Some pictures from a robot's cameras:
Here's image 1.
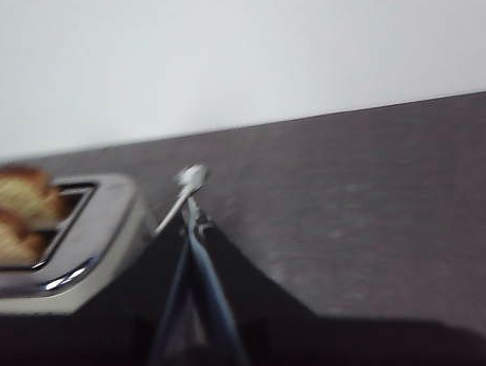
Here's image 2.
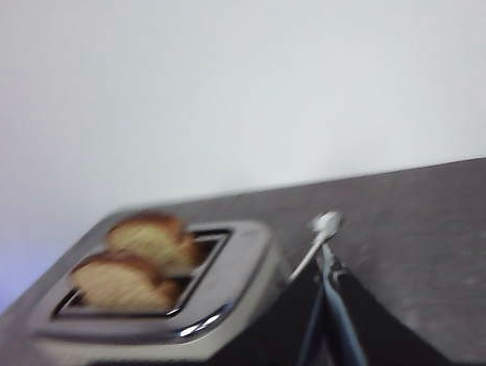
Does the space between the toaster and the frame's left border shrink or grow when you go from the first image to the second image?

grow

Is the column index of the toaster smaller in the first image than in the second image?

yes

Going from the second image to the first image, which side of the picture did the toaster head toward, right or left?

left

